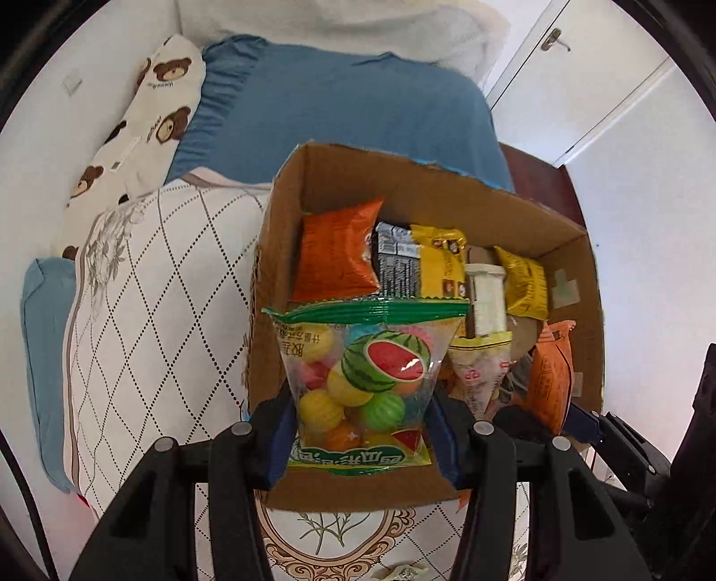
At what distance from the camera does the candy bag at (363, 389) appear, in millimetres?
88
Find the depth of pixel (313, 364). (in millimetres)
89
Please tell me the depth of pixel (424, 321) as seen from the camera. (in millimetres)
87
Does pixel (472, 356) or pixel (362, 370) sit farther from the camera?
pixel (472, 356)
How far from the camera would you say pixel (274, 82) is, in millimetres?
769
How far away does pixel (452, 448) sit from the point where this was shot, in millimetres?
72
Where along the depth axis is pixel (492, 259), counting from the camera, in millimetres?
316
